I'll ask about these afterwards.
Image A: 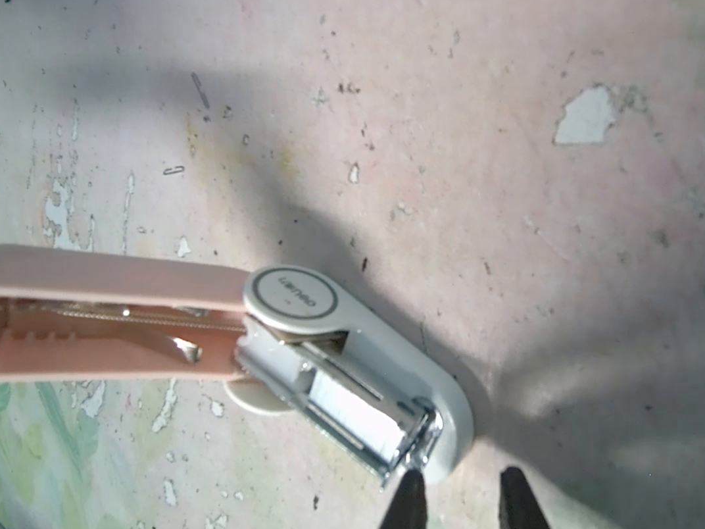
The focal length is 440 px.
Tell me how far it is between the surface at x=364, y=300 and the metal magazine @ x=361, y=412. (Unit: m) 0.029 metres
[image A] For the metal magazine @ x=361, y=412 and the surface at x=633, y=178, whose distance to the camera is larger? the metal magazine @ x=361, y=412
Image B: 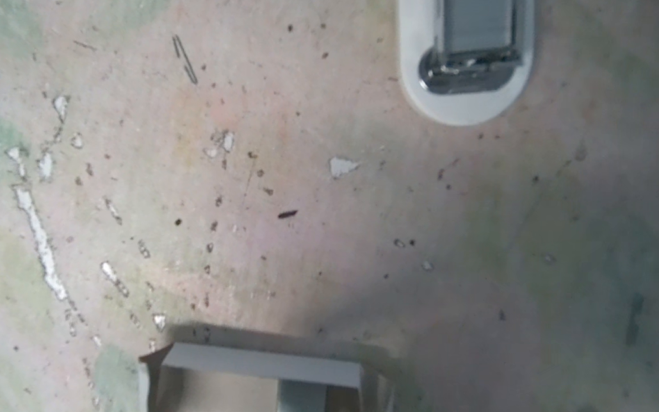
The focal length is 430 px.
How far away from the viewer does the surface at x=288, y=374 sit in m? 0.111 metres
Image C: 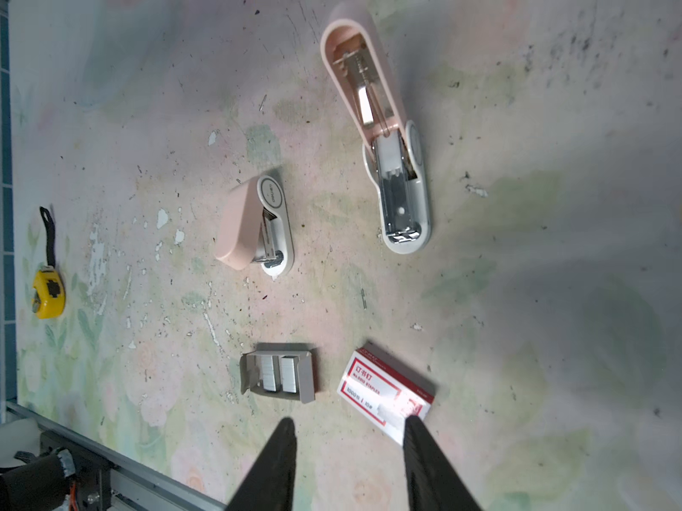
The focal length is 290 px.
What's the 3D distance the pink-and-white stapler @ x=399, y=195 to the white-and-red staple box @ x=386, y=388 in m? 0.103 metres
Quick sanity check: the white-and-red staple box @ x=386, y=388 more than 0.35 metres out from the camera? no
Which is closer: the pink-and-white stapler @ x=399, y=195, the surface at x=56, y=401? the pink-and-white stapler @ x=399, y=195
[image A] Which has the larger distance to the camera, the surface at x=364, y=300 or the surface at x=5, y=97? the surface at x=5, y=97
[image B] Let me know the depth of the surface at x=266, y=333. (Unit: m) 0.117 metres
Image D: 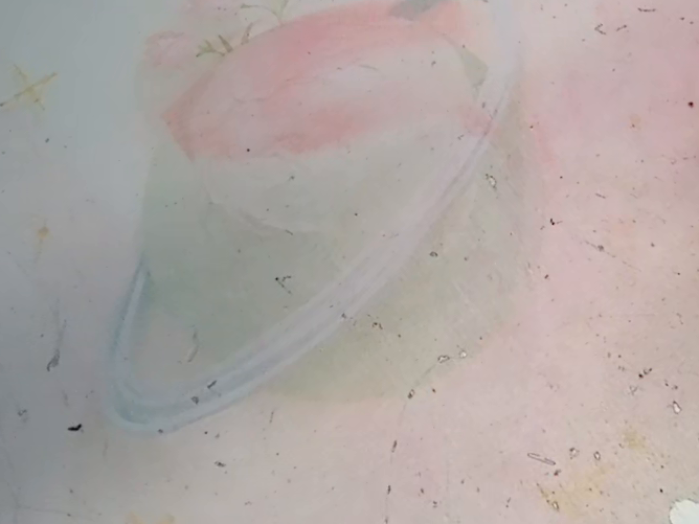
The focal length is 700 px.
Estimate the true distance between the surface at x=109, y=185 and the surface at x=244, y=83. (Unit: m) 0.081 metres
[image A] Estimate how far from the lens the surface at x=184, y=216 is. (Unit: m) 0.174 metres
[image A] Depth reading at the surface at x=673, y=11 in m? 0.064 metres
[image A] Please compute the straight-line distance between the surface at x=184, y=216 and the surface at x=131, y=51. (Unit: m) 0.058 metres
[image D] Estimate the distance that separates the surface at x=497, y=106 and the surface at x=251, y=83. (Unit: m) 0.128 metres
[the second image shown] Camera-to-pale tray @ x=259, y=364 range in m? 0.114 metres
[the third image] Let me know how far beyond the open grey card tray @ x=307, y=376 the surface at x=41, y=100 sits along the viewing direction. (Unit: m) 0.284 metres
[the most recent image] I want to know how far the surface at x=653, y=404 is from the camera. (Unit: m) 0.305 metres
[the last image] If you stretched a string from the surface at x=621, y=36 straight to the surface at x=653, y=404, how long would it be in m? 0.190 metres
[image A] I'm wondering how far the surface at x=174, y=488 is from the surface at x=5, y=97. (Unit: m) 0.193 metres
